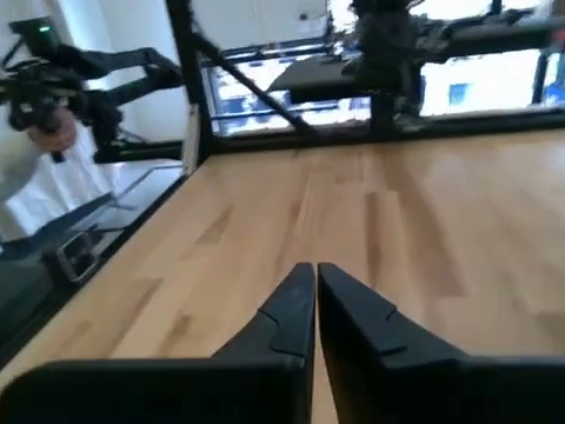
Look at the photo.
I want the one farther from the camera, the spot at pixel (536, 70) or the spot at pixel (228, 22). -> spot at pixel (228, 22)
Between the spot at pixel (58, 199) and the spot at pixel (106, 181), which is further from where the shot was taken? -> spot at pixel (106, 181)
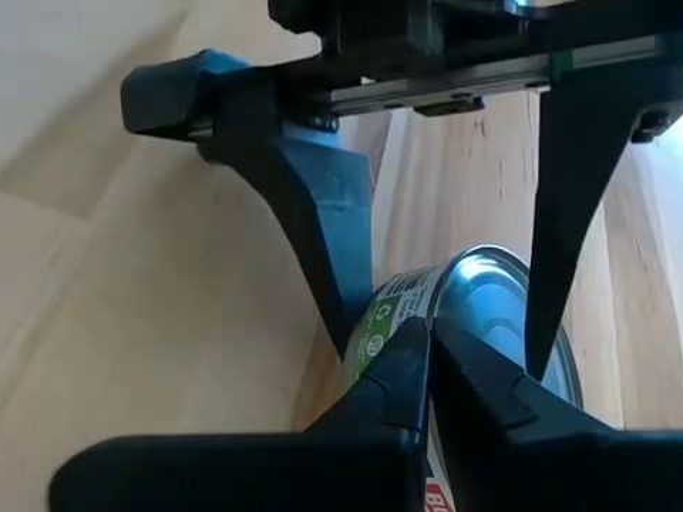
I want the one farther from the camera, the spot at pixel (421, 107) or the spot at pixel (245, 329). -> spot at pixel (245, 329)
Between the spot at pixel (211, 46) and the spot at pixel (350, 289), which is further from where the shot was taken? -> spot at pixel (211, 46)
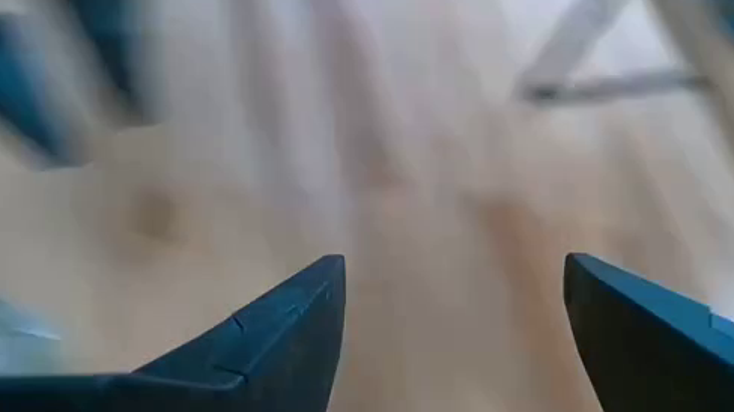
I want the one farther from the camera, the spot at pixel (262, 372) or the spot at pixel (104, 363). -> spot at pixel (104, 363)
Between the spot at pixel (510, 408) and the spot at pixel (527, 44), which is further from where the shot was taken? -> spot at pixel (527, 44)
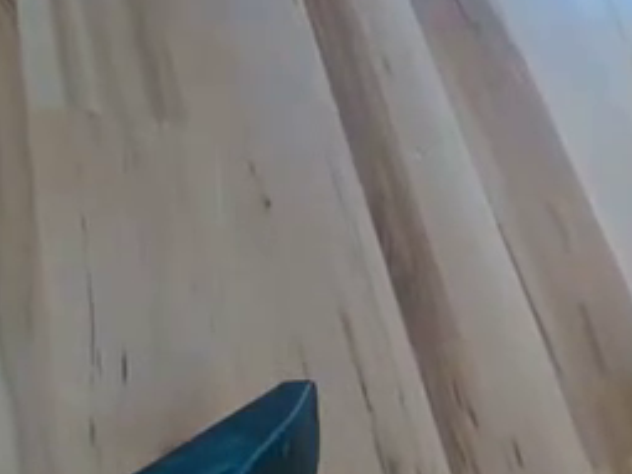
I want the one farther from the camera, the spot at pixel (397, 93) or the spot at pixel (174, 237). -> spot at pixel (397, 93)
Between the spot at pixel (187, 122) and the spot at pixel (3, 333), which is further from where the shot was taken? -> spot at pixel (187, 122)
